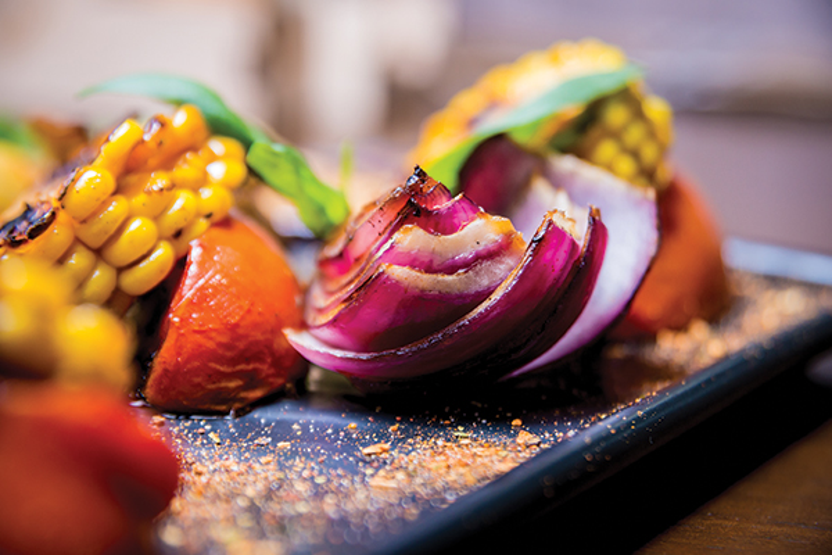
The camera is separated from the orange vegetable piece seen at (228, 325) by 17.0 centimeters.
As the crow flies, the red onion wedge seen at (455, 303) to the orange vegetable piece seen at (228, 325) is 3.9 centimeters.
Along the camera's viewing axis, the red onion wedge seen at (455, 303) is 16.5 centimeters out.
Measured point to point, the grilled corn cob seen at (569, 131) and the green leaf garnish seen at (253, 138) are 6.8 centimeters apart.
The picture puts the green leaf garnish seen at (253, 138) at a depth of 19.2 centimeters.
The camera's distance to the grilled corn cob seen at (569, 131) comes out to 21.5 centimeters.
The straight-line distance between the point at (175, 398) and the point at (129, 254) is 2.5 centimeters.
The estimated depth of the point at (577, 268) from the camera is 16.4 centimeters.
